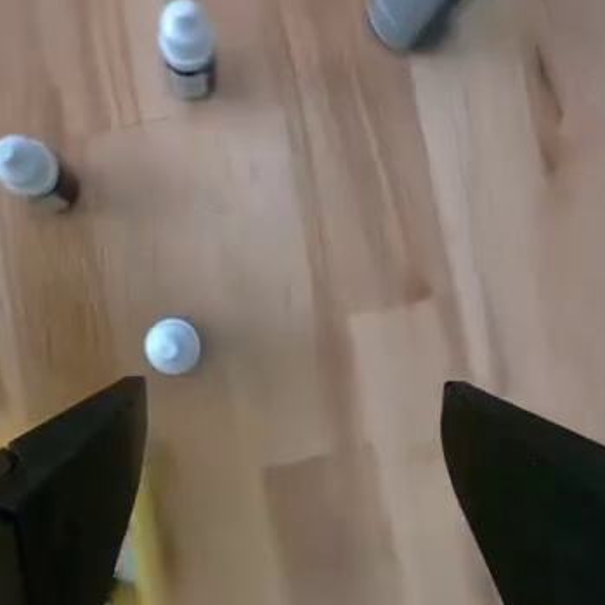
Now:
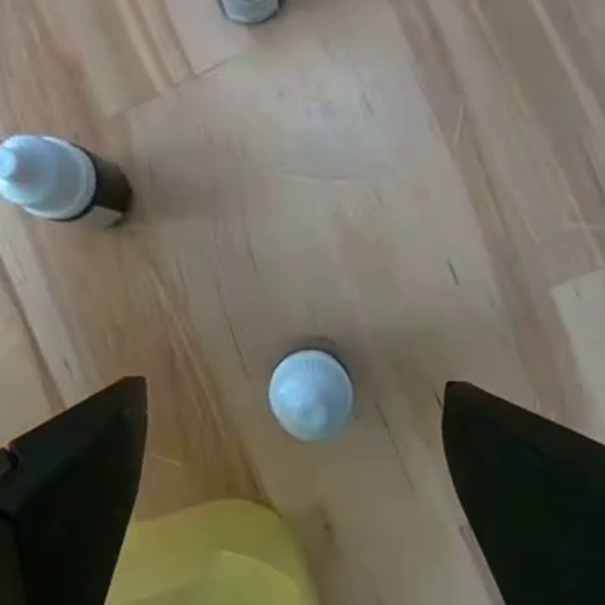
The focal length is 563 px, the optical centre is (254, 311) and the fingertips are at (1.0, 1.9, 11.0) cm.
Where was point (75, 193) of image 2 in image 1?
[44, 182]
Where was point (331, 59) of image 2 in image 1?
[236, 137]
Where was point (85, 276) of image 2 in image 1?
[31, 242]
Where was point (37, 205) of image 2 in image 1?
[16, 184]
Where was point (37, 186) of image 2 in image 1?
[21, 172]
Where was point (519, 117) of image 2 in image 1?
[347, 202]
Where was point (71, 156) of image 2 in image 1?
[47, 158]
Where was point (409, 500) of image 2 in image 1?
[230, 435]
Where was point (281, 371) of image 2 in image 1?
[157, 329]
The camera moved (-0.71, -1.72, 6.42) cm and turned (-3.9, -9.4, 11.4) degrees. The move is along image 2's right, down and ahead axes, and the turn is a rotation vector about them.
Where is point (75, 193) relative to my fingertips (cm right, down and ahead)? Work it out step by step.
Same point in image 1: (44, 182)
Lens distortion: small
Corrected for the turn = (44, 182) rotated by (3.9, 9.4, -11.4) degrees = (117, 183)
Parallax in x = 117 - 75 = 42 px
Pixels from centre = 117 - 254 = -137 px
Depth = (focal length · move right - pixels from centre · move ahead) / parallax = (563 · (-0.71) - (-137) · 6.42) / 42 = (-399.73 - (-879.54)) / 42 = 479.81 / 42 = 11.4 cm
Right of the camera = (x - centre x) · depth / focal length = (75 - 254) · 11.4 / 563 = -3.6 cm
Down from the camera = (y - centre y) · depth / focal length = (193 - 311) · 11.4 / 563 = -2.4 cm
From the fingertips = (right, down, depth) - fingertips = (-3.6, -2.4, 11.4) - (1.0, 1.9, 11.0) = (-4.6, -4.3, 0.4) cm
Between the fingers? no
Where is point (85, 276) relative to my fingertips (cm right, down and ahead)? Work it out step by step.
Same point in image 1: (31, 242)
Lens distortion: small
Corrected for the turn = (31, 242) rotated by (3.9, 9.4, -11.4) degrees = (118, 242)
Parallax in y = 242 - 276 = -34 px
Pixels from centre = 242 - 311 = -69 px
Depth = (focal length · move down - pixels from centre · move ahead) / parallax = (563 · (-1.72) - (-69) · 6.42) / (-34) = (-968.36 - (-442.98)) / (-34) = -525.38 / (-34) = 15.5 cm
Right of the camera = (x - centre x) · depth / focal length = (85 - 254) · 15.5 / 563 = -4.7 cm
Down from the camera = (y - centre y) · depth / focal length = (276 - 311) · 15.5 / 563 = -1.0 cm
From the fingertips = (right, down, depth) - fingertips = (-4.7, -1.0, 15.5) - (1.0, 1.9, 11.0) = (-5.7, -2.9, 4.5) cm
Between the fingers? no
